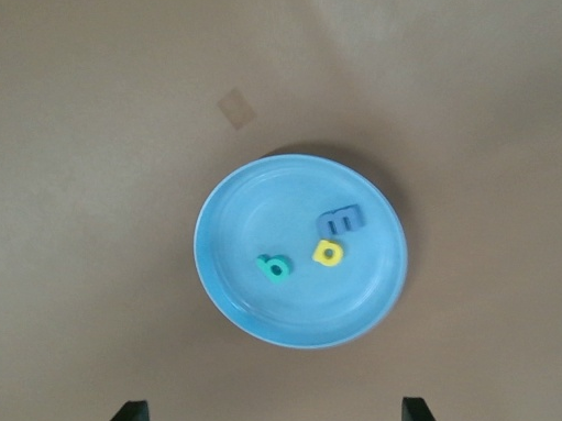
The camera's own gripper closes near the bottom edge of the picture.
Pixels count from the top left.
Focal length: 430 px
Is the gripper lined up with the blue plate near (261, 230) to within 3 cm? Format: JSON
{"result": false}
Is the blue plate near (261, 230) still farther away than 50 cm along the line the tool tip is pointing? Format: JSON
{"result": false}
